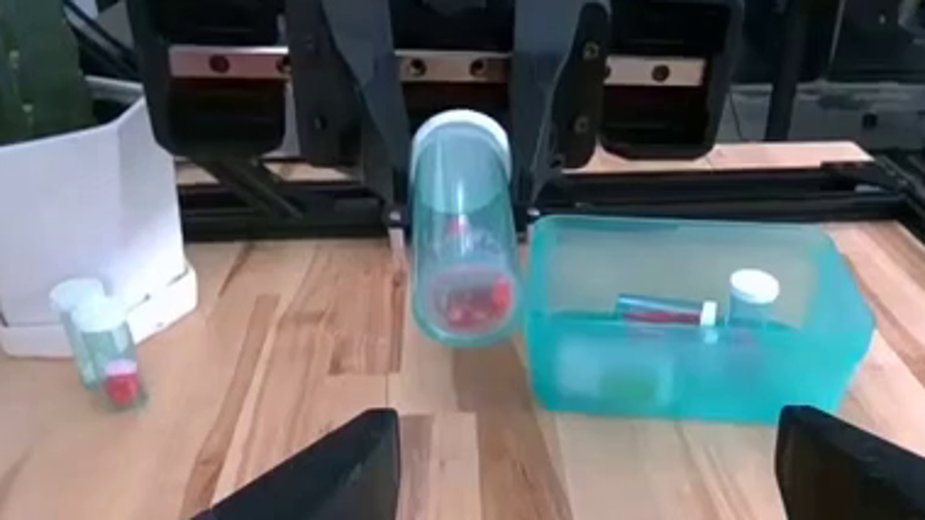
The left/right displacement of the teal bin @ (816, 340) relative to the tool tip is 137 mm right.
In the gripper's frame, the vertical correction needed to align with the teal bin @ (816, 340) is 102 mm down.
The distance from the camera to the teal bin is 399 mm.
